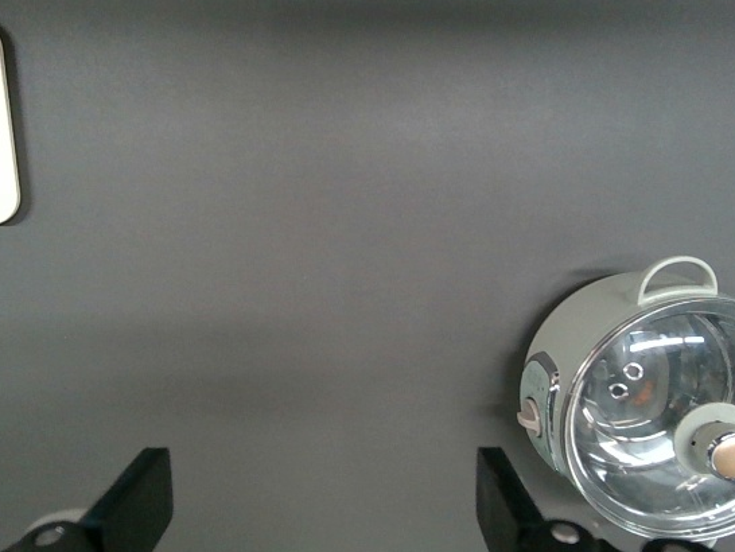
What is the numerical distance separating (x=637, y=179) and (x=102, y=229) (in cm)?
60.0

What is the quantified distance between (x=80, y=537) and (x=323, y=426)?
0.537 meters

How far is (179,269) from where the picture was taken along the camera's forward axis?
23.23 inches

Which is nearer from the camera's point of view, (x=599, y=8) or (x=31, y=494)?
(x=599, y=8)

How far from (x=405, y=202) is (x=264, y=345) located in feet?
0.762

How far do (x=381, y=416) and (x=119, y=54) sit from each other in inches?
19.77

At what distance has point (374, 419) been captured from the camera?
0.628m

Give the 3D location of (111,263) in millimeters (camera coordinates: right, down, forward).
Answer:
(-295, -15, 587)

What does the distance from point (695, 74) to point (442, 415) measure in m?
0.465

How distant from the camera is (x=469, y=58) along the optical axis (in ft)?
1.823

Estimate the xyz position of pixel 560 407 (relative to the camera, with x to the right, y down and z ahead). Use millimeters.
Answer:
(181, 123, 492)

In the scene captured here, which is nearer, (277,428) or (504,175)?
(504,175)

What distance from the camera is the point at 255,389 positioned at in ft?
2.028

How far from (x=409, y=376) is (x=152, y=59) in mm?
454

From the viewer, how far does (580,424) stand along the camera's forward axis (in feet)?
1.749

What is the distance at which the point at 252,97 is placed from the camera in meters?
0.558

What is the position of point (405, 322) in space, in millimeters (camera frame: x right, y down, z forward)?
(44, 54, 607)

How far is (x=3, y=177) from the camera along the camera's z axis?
562mm

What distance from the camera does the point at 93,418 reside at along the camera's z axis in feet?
2.034

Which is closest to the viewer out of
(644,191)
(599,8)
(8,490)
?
(599,8)

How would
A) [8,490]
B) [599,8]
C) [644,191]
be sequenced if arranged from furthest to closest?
[8,490]
[644,191]
[599,8]

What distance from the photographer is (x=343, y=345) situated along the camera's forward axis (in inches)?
24.03

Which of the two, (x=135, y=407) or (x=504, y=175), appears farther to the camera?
(x=135, y=407)
